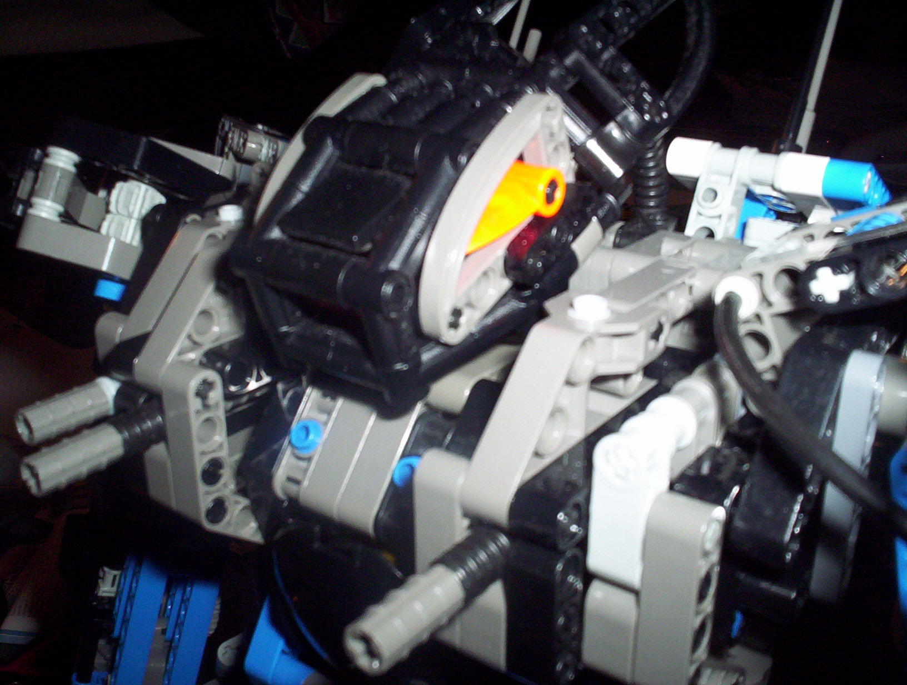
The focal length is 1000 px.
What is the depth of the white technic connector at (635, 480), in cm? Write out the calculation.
Endpoints: (662, 396), (597, 575)
Real size ≈ 2.7 cm
Apparent size = √((662 − 597)² + (575 − 396)²) = 190 px
Distance from the camera = focal length × real size / apparent size = 1000 × 2.7 / 190 = 14.2 cm
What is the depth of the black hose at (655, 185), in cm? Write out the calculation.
Endpoints: (655, 142), (666, 229)
Real size ≈ 1.9 cm
Apparent size = √((666 − 655)² + (229 − 142)²) = 88 px
Distance from the camera = focal length × real size / apparent size = 1000 × 1.9 / 88 = 21.6 cm
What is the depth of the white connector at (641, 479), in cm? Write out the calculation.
Endpoints: (663, 395), (597, 575)
Real size ≈ 2.7 cm
Apparent size = √((663 − 597)² + (575 − 395)²) = 192 px
Distance from the camera = focal length × real size / apparent size = 1000 × 2.7 / 192 = 14.1 cm
